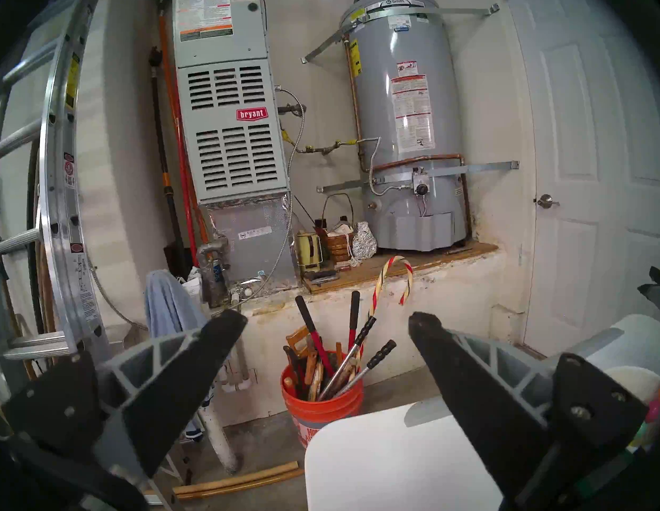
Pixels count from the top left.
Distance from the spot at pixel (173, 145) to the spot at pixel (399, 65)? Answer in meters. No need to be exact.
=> 1.3 metres.
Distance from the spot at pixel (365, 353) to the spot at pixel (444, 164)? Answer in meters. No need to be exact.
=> 1.1 metres.
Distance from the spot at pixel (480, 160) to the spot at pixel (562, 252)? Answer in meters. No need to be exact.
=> 0.7 metres.
